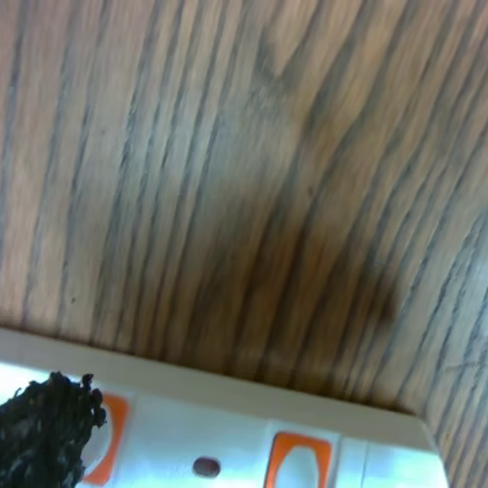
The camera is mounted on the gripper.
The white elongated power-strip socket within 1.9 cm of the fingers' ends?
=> no
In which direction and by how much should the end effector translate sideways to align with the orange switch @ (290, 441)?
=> 0.3 cm to the left
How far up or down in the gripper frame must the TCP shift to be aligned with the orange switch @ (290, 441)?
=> 2.3 cm down
